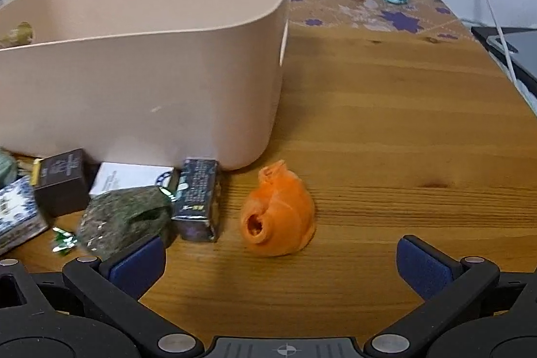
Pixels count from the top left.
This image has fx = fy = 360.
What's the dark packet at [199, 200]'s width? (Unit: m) Just about 0.027 m.
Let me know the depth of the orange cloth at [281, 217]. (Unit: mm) Its depth is about 205 mm.
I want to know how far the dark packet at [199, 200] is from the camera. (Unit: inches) Its depth is about 8.5 in.
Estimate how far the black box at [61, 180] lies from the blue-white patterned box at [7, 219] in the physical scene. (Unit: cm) I'd say 5.4 cm.
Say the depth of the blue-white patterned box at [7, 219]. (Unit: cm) 19.8 cm from the camera.
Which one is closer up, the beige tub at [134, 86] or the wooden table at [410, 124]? The beige tub is in front.
